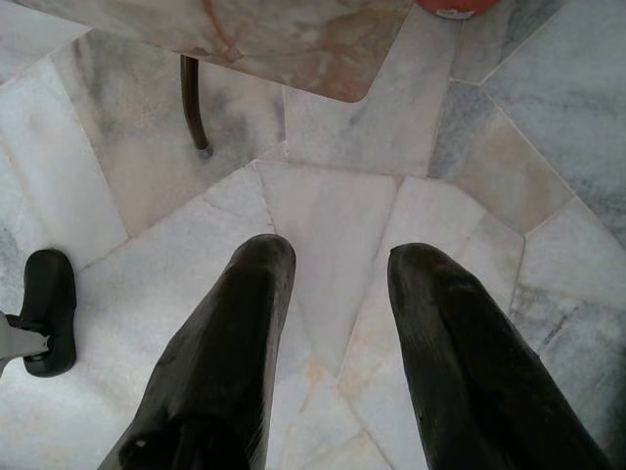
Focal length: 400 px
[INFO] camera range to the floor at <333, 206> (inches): 25.6
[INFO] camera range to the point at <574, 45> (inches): 26.7
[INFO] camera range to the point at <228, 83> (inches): 25.2
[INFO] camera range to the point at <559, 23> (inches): 26.6
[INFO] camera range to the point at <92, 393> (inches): 24.8
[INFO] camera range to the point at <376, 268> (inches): 25.8
